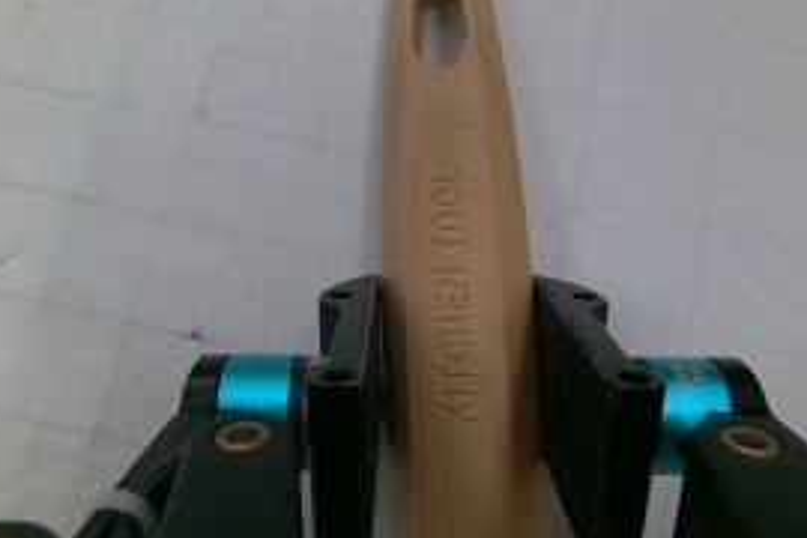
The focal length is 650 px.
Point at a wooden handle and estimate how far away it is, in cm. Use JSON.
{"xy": [470, 515], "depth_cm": 7.8}
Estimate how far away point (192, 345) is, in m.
0.111
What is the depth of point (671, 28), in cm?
12.4
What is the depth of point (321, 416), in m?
0.070
